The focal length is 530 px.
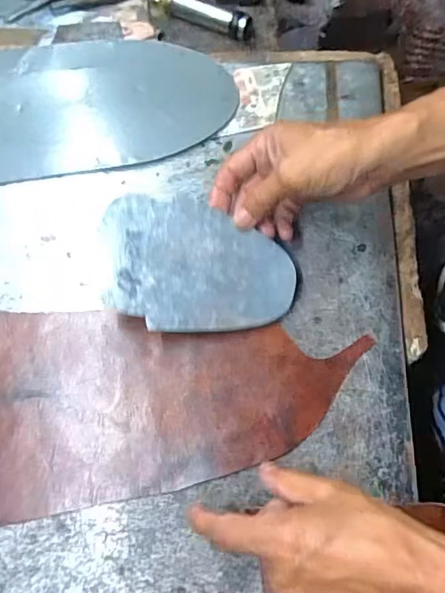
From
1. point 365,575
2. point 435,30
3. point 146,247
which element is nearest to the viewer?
point 365,575

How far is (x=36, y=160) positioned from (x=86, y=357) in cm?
20.0

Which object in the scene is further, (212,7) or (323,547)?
(212,7)

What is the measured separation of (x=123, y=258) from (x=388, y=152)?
20.9 cm

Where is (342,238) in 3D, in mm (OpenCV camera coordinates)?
(104, -51, 464)

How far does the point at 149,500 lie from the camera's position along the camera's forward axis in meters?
0.393

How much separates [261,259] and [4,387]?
0.227 meters

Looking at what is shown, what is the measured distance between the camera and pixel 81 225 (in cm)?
47.6

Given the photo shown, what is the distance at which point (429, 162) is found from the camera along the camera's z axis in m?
0.379

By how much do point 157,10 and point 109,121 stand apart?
180 mm

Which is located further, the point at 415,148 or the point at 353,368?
the point at 353,368

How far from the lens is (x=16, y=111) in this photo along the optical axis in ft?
1.690

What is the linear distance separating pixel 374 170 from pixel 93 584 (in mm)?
351

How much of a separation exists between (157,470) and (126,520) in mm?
40

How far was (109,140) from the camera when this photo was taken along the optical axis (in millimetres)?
500

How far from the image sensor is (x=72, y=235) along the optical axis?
47.3cm

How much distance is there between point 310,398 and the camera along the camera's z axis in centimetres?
42.1

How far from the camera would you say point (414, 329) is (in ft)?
1.456

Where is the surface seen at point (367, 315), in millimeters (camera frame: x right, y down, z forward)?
(120, 16, 442)

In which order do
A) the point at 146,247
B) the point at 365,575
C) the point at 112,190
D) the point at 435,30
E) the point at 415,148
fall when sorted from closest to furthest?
the point at 365,575
the point at 415,148
the point at 146,247
the point at 112,190
the point at 435,30

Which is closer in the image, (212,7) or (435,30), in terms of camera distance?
(212,7)

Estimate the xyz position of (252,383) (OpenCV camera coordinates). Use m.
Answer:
(0.023, 0.069, 0.424)

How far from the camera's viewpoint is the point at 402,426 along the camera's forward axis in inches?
16.16
